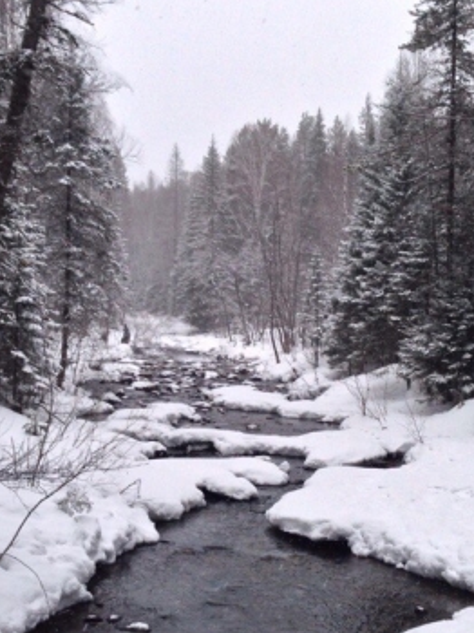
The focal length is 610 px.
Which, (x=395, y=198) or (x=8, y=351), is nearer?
(x=8, y=351)

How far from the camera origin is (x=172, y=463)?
43.3 ft

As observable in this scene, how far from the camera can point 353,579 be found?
8.76 meters

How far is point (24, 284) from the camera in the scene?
1494cm

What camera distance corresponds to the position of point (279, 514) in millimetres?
10570

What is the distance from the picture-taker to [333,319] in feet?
77.6

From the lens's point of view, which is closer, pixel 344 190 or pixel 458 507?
pixel 458 507

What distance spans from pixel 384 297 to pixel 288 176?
16572 millimetres

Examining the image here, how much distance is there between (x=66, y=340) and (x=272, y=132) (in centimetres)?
2280

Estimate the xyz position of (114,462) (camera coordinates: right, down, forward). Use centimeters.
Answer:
(-221, 264, 1103)

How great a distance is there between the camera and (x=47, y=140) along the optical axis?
7.58 metres

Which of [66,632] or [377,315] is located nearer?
[66,632]

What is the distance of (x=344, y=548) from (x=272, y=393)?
13934 mm

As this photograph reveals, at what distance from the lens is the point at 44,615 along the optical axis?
7.28 m

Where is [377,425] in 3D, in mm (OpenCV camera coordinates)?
(3866, 3027, 16727)

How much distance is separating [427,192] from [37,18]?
1582 cm

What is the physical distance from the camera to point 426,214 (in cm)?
1963

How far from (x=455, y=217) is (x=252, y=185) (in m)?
16.6

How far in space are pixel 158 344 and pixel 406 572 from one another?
34.2 meters

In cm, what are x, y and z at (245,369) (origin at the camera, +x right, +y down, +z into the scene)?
(43, 277, 3147)

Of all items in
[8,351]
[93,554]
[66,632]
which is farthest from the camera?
[8,351]

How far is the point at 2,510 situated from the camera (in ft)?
28.3

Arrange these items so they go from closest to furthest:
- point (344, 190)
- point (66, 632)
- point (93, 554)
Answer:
point (66, 632)
point (93, 554)
point (344, 190)
